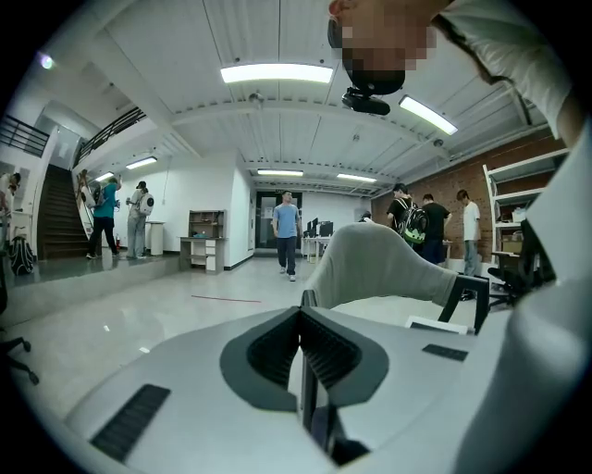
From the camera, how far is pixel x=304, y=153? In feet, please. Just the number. 10.8
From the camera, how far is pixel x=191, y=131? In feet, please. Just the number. 6.9
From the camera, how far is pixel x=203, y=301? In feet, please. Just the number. 4.6
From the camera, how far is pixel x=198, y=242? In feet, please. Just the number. 9.1
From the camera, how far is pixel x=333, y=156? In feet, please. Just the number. 11.1
